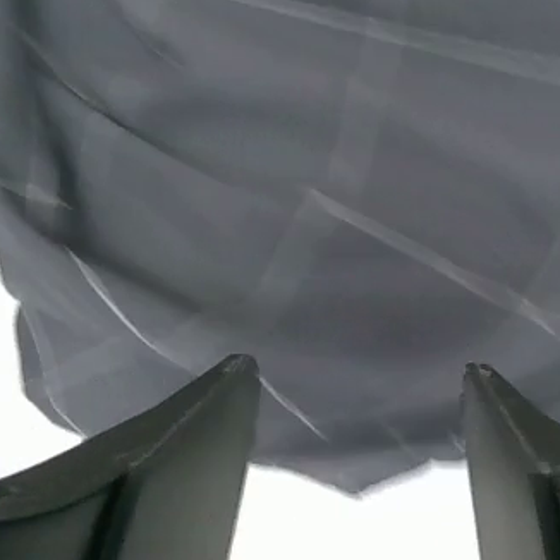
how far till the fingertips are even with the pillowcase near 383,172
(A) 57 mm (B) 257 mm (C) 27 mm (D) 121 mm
(D) 121 mm
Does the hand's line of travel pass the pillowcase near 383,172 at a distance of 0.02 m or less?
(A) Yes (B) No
(B) No
